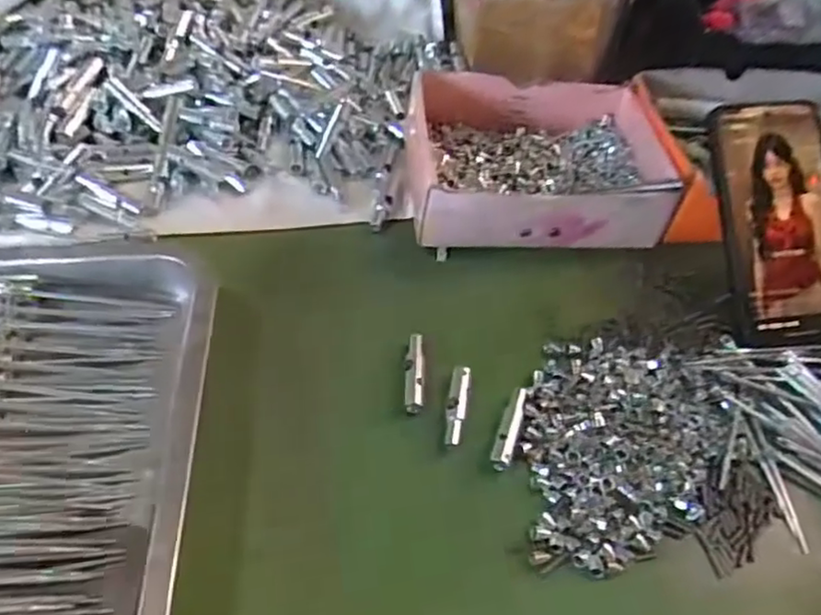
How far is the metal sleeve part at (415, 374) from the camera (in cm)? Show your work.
Endpoints: (415, 333), (414, 414)
Real size ≈ 4.8 cm
Size in pixels = √((415 − 414)² + (414 − 333)²) = 81 px
Focal length ≈ 640 px
Distance from the camera = focal length × real size ÷ size in pixels = 640 × 4.8 ÷ 81 = 37.9 cm
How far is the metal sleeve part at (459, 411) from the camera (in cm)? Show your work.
Endpoints: (462, 366), (450, 446)
Real size ≈ 4.7 cm
Size in pixels = √((462 − 450)² + (446 − 366)²) = 81 px
Distance from the camera = focal length × real size ÷ size in pixels = 640 × 4.7 ÷ 81 = 37.1 cm
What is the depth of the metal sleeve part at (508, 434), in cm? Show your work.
Endpoints: (521, 387), (498, 471)
Real size ≈ 4.9 cm
Size in pixels = √((521 − 498)² + (471 − 387)²) = 87 px
Distance from the camera = focal length × real size ÷ size in pixels = 640 × 4.9 ÷ 87 = 36.0 cm
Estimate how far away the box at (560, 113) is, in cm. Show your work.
Endpoints: (407, 180), (682, 181)
Real size ≈ 20.0 cm
Size in pixels = √((682 − 407)² + (181 − 180)²) = 275 px
Distance from the camera = focal length × real size ÷ size in pixels = 640 × 20.0 ÷ 275 = 46.5 cm
